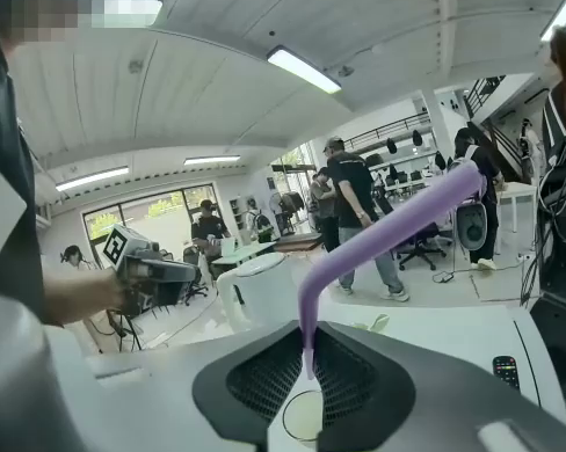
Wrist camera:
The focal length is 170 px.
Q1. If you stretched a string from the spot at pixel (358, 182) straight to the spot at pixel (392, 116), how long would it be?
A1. 774cm

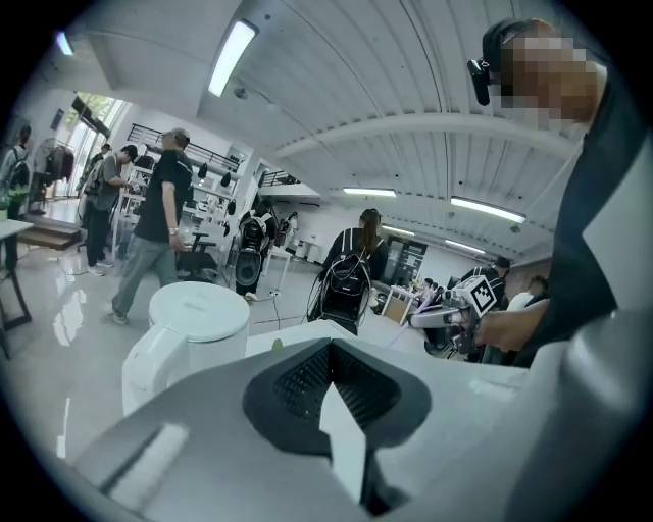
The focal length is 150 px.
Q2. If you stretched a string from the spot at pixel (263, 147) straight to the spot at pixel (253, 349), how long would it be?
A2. 386cm

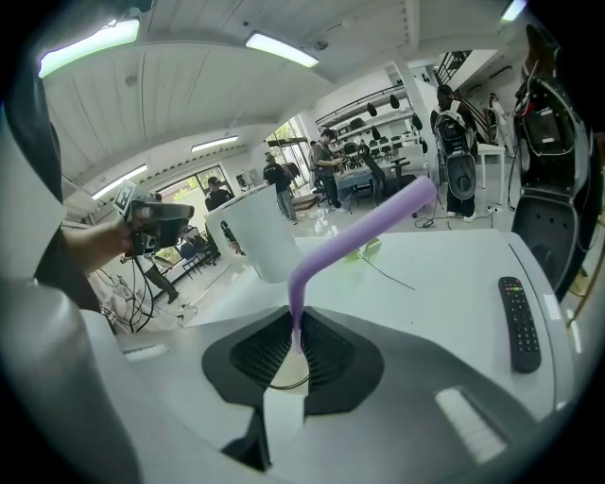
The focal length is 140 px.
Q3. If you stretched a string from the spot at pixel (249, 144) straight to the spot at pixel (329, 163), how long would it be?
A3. 359cm

